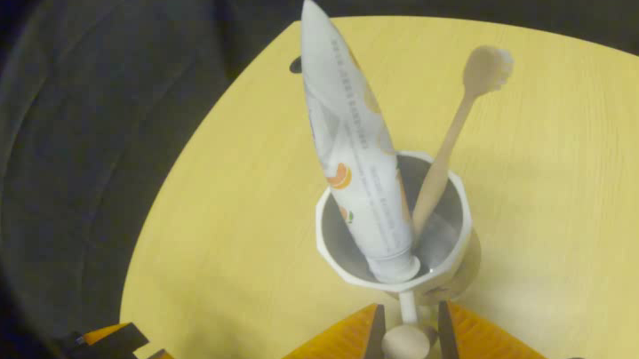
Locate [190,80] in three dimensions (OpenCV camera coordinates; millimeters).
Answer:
(-445, -362, 849)

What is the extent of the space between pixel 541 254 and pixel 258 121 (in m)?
0.38

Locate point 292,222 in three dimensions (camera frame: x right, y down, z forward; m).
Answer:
(-0.027, 0.046, 0.282)

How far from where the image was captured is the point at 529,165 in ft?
0.72

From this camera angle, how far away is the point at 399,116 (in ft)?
1.03

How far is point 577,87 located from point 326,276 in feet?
1.20

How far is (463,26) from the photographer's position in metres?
0.36

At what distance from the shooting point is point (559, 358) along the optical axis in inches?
4.89

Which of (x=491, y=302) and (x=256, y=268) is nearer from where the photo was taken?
(x=491, y=302)

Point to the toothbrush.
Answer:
(459, 116)

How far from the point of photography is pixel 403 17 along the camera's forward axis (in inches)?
17.15

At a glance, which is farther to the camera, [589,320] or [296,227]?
[296,227]

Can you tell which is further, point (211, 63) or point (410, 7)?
point (211, 63)

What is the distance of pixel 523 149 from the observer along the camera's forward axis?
23.0 cm

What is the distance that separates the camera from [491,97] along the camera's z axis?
277 millimetres

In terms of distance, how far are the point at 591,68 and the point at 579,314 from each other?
34.1 cm

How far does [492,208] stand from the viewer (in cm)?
22.1

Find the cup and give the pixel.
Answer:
[447,232]

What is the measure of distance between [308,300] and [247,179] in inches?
7.03

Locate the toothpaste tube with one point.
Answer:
[354, 136]
